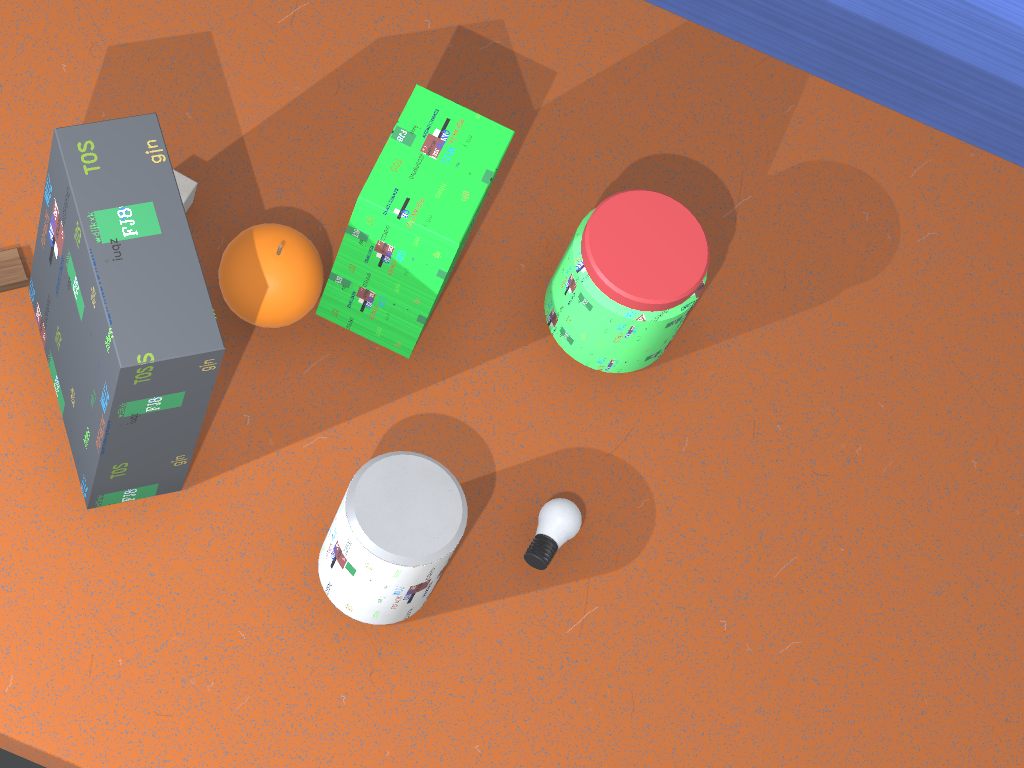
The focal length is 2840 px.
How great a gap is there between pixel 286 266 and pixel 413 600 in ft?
0.751

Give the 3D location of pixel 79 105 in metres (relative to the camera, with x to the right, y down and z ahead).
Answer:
(-0.286, -0.184, 1.879)

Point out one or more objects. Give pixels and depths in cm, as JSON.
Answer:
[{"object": "jar", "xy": [627, 281], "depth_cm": 179.5}, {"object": "can", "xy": [392, 537], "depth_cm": 167.9}]

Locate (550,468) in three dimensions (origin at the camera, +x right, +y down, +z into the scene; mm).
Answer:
(25, 55, 1845)

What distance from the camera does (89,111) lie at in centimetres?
187.9

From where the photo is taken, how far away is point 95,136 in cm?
163.4

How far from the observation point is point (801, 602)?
1.844 m

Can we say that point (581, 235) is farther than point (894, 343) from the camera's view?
No

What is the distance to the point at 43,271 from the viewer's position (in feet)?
5.742

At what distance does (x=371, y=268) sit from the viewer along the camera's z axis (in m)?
1.776

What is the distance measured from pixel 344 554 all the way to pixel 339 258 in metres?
0.195

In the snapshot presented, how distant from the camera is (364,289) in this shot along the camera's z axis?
1.801 meters

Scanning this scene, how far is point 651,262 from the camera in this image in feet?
5.922

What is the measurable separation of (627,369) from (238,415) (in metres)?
0.261

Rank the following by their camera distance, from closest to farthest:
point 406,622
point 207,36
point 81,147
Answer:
point 81,147
point 406,622
point 207,36

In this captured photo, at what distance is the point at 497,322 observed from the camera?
74.06 inches

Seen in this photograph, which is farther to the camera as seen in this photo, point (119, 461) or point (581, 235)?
point (581, 235)

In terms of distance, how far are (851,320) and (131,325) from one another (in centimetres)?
56.9
